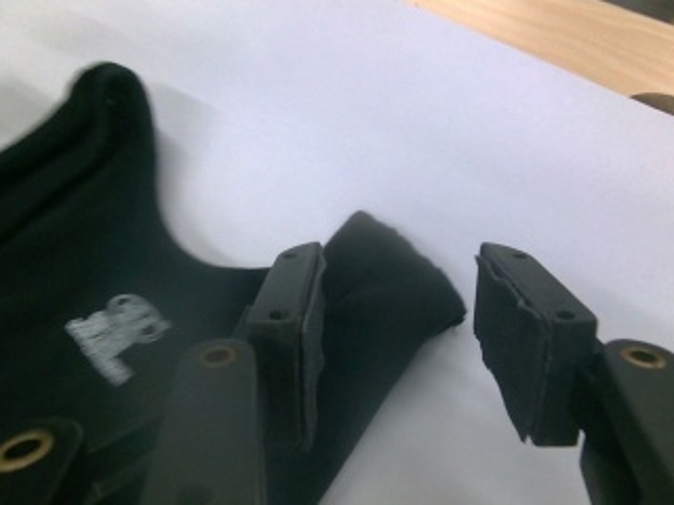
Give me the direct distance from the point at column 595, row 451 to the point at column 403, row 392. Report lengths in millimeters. 75
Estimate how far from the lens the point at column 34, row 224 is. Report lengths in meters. 0.182
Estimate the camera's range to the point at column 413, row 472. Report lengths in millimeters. 126
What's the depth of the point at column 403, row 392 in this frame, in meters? 0.136
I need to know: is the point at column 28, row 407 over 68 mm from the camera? Yes
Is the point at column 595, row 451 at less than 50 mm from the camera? No
